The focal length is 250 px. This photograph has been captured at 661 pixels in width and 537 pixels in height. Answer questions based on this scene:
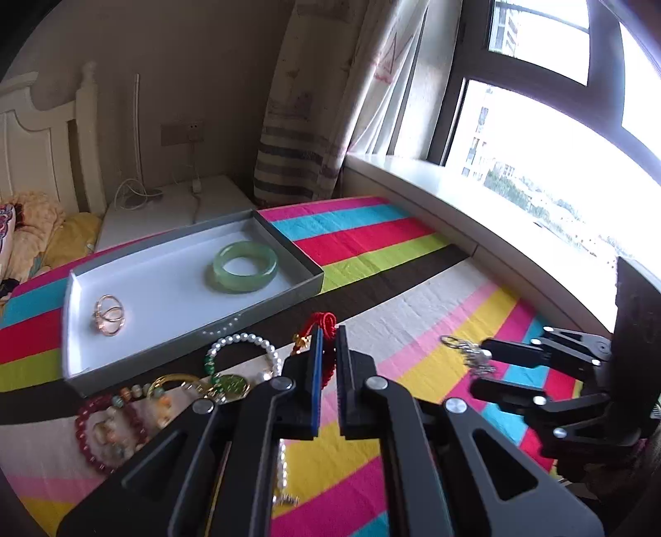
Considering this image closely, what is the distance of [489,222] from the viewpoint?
1.433ft

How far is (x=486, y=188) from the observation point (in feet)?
2.425

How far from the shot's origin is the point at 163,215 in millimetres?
640

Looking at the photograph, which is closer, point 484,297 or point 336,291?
point 336,291

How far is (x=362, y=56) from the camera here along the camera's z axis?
1.380 feet

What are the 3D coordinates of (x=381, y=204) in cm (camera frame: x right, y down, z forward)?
(11.6, -15.1, 55.3)

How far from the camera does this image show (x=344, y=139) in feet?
1.807

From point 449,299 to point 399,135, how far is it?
2.027 ft

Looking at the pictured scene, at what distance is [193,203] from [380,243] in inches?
24.56

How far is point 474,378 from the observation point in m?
0.143

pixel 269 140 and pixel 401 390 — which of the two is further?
pixel 269 140

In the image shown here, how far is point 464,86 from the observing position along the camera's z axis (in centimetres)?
64.6

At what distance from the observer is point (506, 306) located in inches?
13.31

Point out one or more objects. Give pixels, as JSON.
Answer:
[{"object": "red cord bracelet", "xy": [324, 320]}]

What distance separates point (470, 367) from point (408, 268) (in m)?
0.234

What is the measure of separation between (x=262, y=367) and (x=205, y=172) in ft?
3.144

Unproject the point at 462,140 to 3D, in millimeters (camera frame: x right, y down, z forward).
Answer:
(498, -493, 773)

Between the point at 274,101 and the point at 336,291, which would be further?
the point at 274,101
